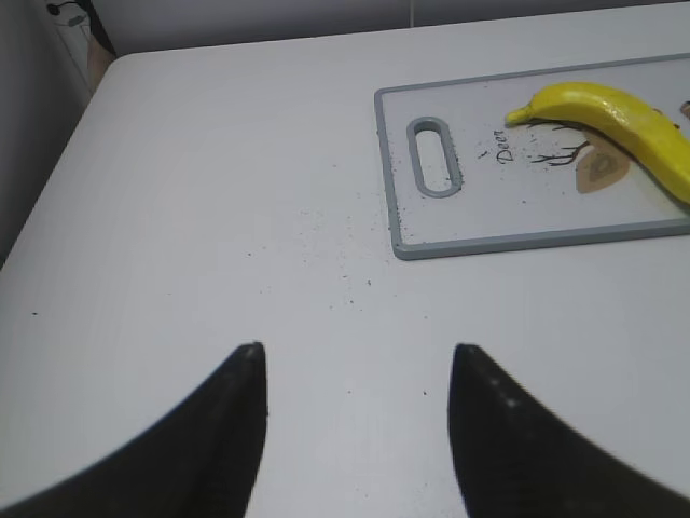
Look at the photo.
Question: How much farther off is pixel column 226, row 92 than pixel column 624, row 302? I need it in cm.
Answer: Around 22.5 centimetres, I think.

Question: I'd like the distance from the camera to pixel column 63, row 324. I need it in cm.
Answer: Its depth is about 41.6 centimetres.

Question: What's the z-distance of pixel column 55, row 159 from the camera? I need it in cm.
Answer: Somewhere near 61.7 centimetres.

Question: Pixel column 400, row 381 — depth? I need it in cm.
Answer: The depth is 35.7 centimetres.

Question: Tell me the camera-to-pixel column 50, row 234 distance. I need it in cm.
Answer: Somewhere near 48.2 centimetres.

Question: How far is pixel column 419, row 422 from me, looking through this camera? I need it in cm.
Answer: That's 33.7 centimetres.

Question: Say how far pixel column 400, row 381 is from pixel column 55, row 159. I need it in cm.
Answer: About 49.4 centimetres apart.

